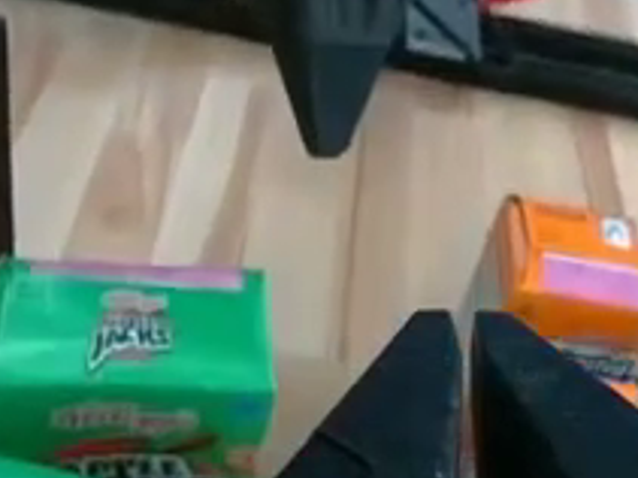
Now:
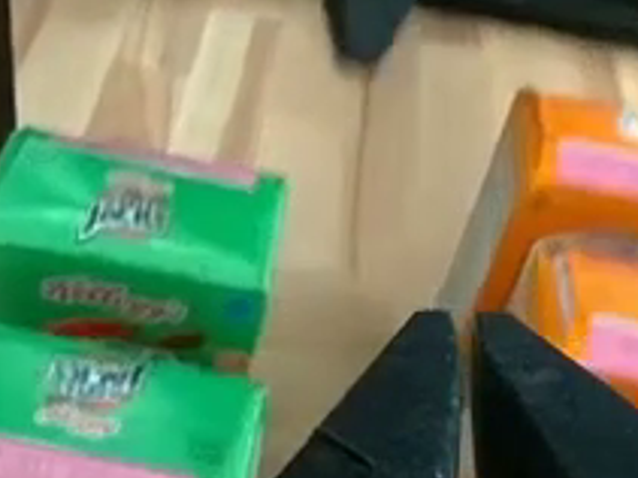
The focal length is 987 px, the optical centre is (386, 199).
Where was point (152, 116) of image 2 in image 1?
[149, 183]
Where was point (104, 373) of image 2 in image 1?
out of view
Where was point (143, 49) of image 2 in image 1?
[141, 113]
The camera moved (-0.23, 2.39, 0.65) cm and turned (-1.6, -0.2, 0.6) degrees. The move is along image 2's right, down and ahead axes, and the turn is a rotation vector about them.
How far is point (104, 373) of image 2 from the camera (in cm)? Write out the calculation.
Match in image 1: out of view, so can't triangulate
Estimated depth ≈ 20.4 cm
